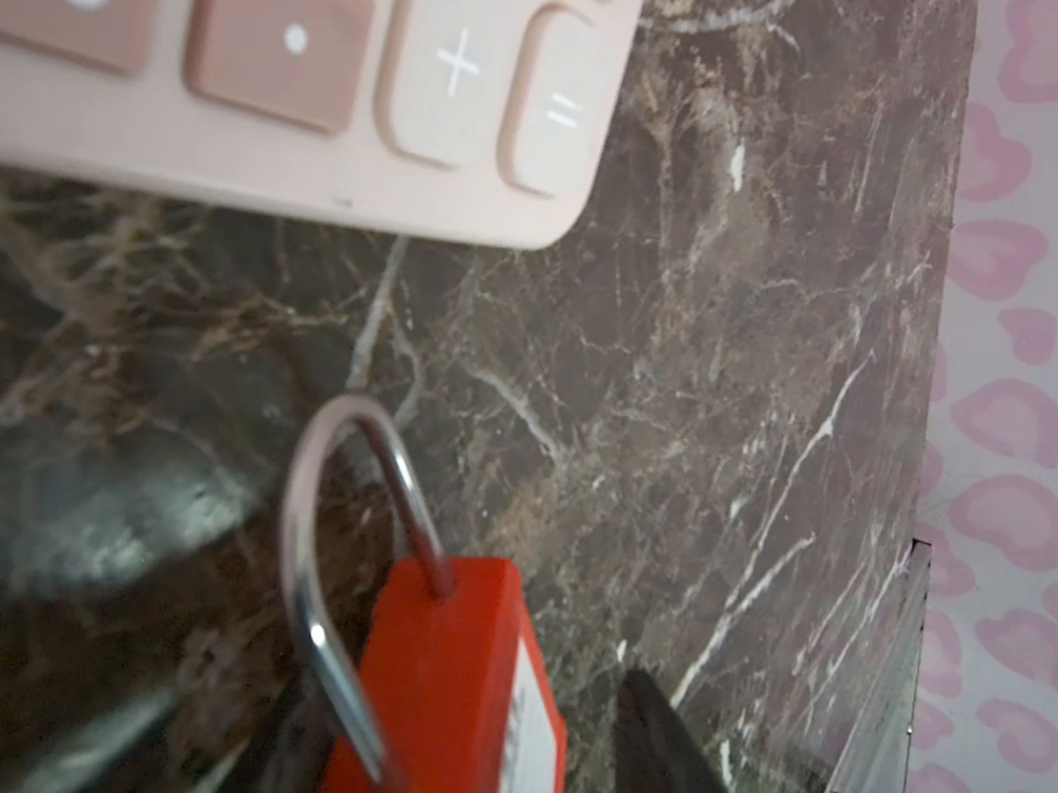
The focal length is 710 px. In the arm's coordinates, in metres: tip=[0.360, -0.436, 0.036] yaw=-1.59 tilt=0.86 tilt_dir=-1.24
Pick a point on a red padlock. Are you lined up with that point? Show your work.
Red padlock: pixel (435, 726)
Spot straight below the gripper: (460, 715)
Offset right in the picture ≈ -0.007 m
Offset up in the picture ≈ 0.004 m
Picture right, in the arm's axes = (cos(yaw), sin(yaw)) = (cos(-1.59), sin(-1.59)) = (-0.019, -1.000)
Picture up, in the arm's axes = (-sin(yaw), cos(yaw)) = (1.000, -0.019)
Move = offset right × picture right + offset up × picture up = -0.007 × (-0.019, -1.000) + 0.004 × (1.000, -0.019) = (0.004, 0.007) m
New position = tip + move = (0.360, -0.436) + (0.004, 0.007) = (0.364, -0.429) m
Distance to move = √(0.004² + 0.007²) = 0.008 m
Lined up (within 0.02 m)? 0.008 < 0.02, so yes
